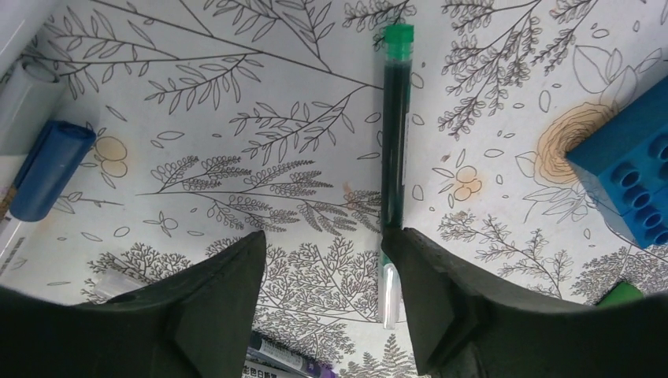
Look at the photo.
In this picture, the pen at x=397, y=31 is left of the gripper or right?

Right

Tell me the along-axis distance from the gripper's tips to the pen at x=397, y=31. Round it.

Approximately 3 cm

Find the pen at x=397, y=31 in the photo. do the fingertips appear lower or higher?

Lower

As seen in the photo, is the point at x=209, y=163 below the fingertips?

No

